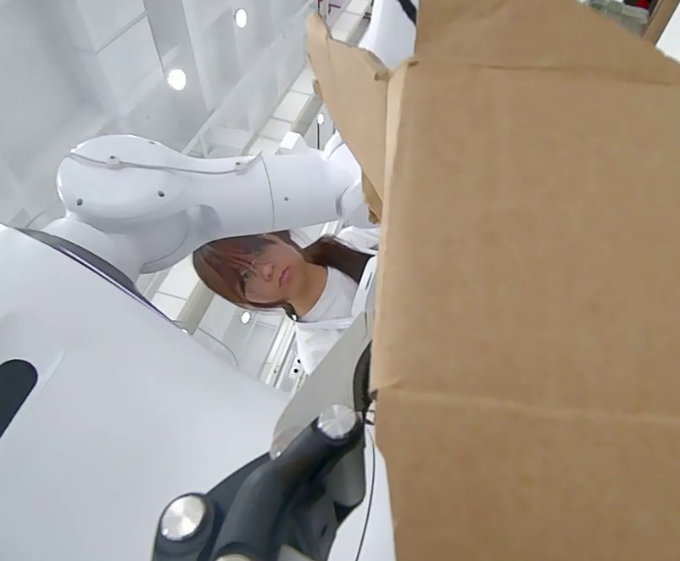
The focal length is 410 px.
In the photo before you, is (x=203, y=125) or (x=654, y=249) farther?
(x=203, y=125)

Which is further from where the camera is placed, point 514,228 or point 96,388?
point 96,388

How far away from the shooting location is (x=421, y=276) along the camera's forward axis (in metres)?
0.066

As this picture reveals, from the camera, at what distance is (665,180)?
0.069 metres

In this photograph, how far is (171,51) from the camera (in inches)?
188.24

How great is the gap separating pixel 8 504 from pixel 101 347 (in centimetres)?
10.8

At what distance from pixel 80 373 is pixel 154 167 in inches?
8.59

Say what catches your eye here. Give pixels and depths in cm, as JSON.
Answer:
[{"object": "carton", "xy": [599, 353], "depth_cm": 5.5}]

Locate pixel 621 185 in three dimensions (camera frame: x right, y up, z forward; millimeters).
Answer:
(53, 18, 70)

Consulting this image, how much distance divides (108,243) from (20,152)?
4590 mm

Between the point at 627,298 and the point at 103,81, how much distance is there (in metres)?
5.216

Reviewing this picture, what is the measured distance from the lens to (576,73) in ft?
0.269

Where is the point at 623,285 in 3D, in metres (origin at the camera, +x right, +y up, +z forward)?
(0.046, -0.001, 0.060)

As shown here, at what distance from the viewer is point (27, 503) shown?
0.824 ft

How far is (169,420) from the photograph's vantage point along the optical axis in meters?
0.304

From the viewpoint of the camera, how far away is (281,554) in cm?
6.0

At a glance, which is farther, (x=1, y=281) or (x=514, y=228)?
(x=1, y=281)

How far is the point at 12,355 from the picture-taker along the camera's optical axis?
274mm
